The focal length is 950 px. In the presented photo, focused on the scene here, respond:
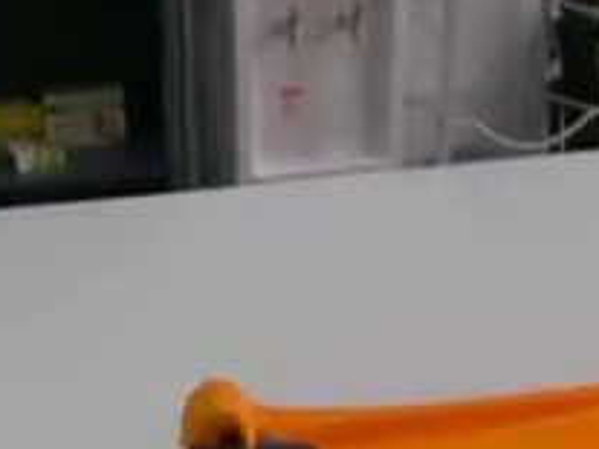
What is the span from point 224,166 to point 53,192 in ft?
0.990

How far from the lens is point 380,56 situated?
5.191ft

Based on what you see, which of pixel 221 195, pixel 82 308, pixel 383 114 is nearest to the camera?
pixel 82 308

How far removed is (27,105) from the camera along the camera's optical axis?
1.687 meters

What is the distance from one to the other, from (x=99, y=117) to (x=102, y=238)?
1.237 m

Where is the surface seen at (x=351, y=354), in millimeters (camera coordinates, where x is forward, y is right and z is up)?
(407, 21, -55)

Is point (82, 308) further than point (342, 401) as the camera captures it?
Yes

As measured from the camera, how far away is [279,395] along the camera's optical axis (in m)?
0.378

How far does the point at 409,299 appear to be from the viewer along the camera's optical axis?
1.490 feet

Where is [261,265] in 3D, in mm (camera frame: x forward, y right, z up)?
(487, -20, -21)

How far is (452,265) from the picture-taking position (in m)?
0.488

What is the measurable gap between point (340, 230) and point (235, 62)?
1004mm

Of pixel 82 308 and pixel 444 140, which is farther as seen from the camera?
pixel 444 140

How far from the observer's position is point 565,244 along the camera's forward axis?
511mm

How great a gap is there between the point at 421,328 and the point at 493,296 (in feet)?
0.154

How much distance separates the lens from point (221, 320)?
1.427 feet

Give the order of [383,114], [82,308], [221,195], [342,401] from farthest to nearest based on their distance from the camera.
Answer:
[383,114]
[221,195]
[82,308]
[342,401]

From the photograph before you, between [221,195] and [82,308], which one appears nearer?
[82,308]

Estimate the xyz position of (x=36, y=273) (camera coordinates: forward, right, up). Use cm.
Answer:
(47.5, -13.5, -2.5)

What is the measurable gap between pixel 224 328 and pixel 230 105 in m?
1.138

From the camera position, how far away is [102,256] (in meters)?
0.493

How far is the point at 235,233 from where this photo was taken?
1.711 feet

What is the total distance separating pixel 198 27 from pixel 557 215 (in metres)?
1.157
